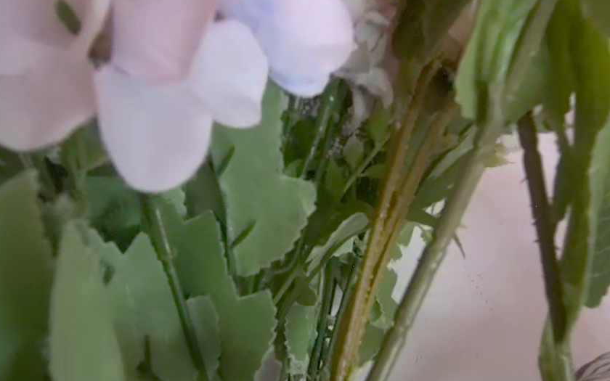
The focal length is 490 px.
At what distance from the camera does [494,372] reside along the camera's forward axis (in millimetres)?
245

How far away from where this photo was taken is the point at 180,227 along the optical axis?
9.8 cm

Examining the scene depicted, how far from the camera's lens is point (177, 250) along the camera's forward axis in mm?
99

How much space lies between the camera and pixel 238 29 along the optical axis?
0.251 feet

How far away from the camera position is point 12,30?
7.2 centimetres

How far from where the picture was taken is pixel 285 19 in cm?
8.1

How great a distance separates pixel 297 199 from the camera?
0.347 ft

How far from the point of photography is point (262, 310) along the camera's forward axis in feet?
0.346

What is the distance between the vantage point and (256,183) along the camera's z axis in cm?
10.2
